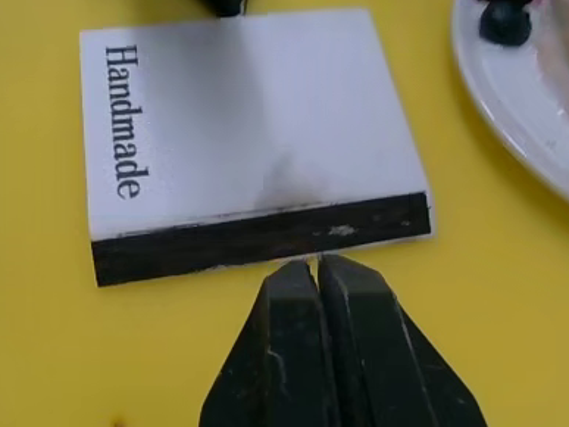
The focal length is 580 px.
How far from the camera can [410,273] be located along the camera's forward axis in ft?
0.459

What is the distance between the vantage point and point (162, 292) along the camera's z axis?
0.131 metres

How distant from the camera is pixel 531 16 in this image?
0.160 metres

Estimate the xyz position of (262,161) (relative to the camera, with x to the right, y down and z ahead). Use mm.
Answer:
(-6, -13, 144)

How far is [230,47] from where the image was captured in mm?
159

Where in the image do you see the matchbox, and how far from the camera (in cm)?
[247,130], 14.7 cm

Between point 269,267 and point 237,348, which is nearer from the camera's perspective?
point 237,348

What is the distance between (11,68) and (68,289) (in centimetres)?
6.7

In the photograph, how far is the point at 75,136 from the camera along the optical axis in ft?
0.482

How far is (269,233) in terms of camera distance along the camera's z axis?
0.137 m

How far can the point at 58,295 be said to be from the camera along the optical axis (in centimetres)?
12.9

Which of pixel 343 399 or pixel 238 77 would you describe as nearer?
pixel 343 399

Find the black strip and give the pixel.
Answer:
(259,239)

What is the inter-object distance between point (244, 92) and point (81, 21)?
0.054 m

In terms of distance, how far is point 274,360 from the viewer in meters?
0.068

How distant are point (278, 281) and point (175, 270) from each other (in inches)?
2.09

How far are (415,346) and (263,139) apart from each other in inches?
3.32

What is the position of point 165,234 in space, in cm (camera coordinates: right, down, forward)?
(-2.8, 0.5, 13.3)

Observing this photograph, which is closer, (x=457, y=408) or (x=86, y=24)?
(x=457, y=408)
